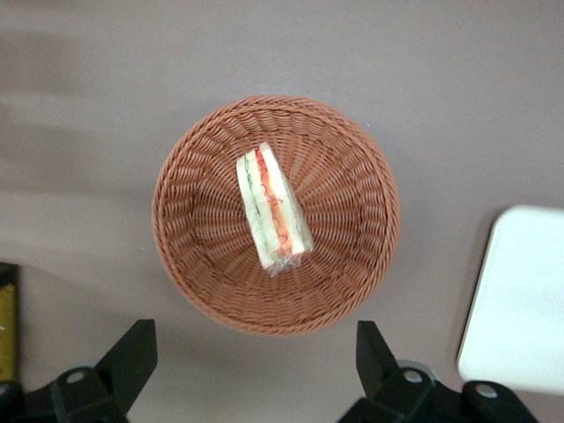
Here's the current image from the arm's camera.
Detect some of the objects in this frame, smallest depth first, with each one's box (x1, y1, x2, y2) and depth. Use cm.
1. wrapped sandwich: [236, 143, 314, 276]; 34.1 cm
2. brown wicker basket: [153, 96, 399, 336]; 43.7 cm
3. white plastic tray: [458, 205, 564, 394]; 49.3 cm

